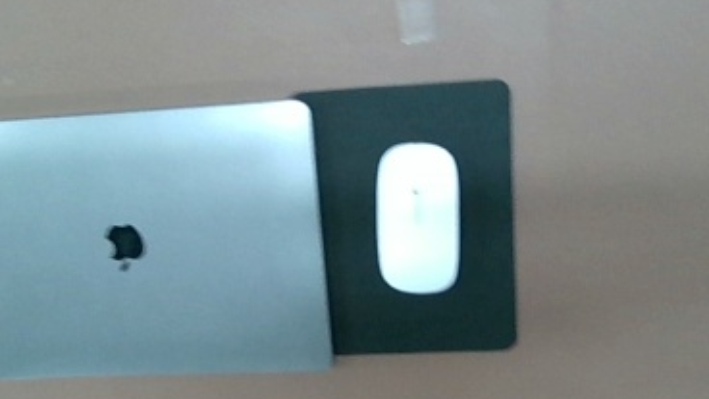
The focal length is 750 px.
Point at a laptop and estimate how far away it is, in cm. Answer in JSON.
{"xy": [124, 241], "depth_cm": 57.4}
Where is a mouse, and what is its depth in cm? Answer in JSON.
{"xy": [419, 174], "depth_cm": 55.2}
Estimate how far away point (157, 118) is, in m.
0.549
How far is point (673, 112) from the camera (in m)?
0.527
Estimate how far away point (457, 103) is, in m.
0.538
